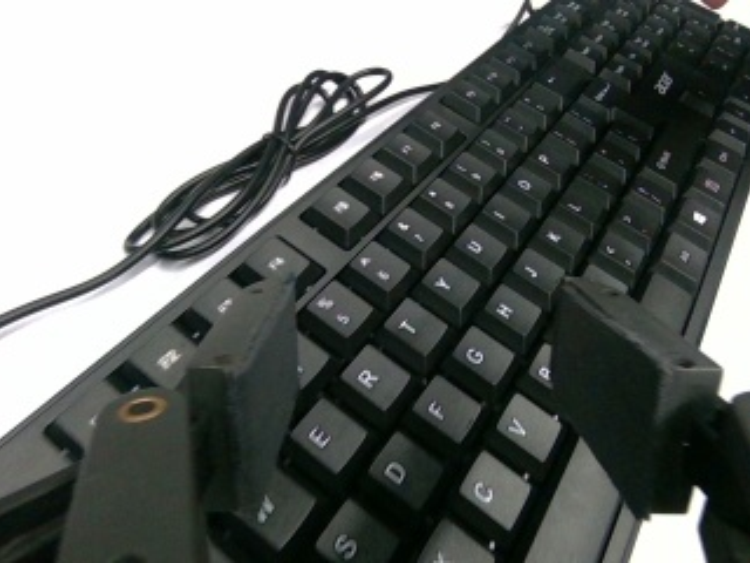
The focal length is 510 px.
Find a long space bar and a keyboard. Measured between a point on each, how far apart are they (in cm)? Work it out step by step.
Long space bar: at (577, 524), depth ≈ 11.9 cm
Keyboard: at (566, 167), depth ≈ 19.2 cm
Offset in the image plane ≈ 10.3 cm
Depth offset = 19.2 - 11.9 = 7.3 cm
Straight-line distance = sqrt(offset in the image plane^2 + depth offset^2) = sqrt(10.3^2 + 7.3^2) = 12.6 cm
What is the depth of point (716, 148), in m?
0.220
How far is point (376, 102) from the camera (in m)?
0.215
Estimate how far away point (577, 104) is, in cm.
21.8
